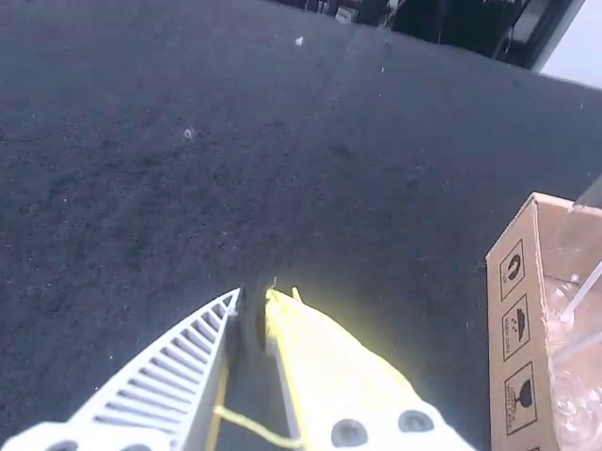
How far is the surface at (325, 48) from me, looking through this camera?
0.367 m
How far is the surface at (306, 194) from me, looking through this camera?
0.258 m
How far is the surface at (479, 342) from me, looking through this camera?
0.210 m
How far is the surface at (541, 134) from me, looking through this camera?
0.326 m
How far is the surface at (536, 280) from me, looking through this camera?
0.182 m
